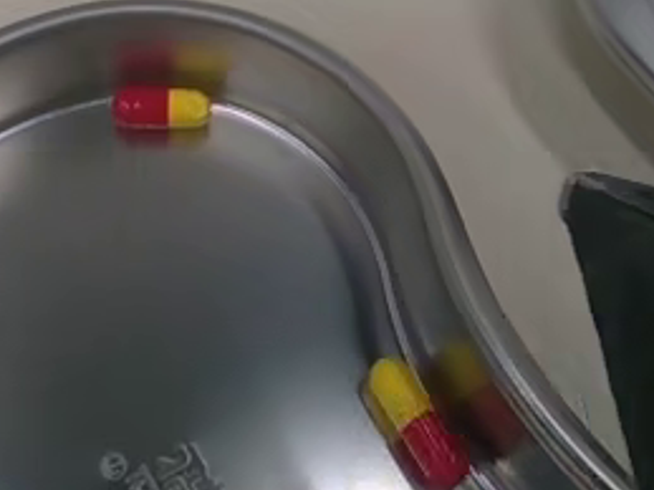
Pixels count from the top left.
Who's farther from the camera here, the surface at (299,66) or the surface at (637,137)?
the surface at (637,137)
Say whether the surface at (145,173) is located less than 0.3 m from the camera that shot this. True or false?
true
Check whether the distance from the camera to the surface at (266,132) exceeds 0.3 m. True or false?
false
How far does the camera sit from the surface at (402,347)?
0.167 m
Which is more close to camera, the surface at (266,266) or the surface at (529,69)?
the surface at (266,266)
